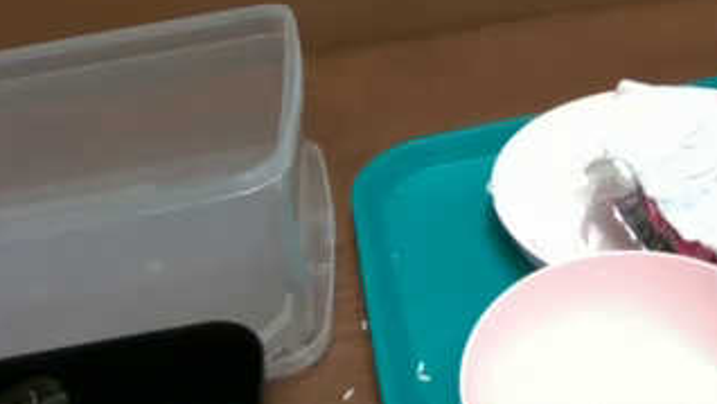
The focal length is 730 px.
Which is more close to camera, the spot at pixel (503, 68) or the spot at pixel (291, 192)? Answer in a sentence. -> Looking at the spot at pixel (503, 68) and the spot at pixel (291, 192), the camera sits closer to the spot at pixel (291, 192).
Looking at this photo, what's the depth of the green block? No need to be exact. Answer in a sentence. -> I can't find the green block in this picture.
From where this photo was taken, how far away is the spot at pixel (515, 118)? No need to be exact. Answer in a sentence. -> The z-distance from the camera to the spot at pixel (515, 118) is 0.47 m.
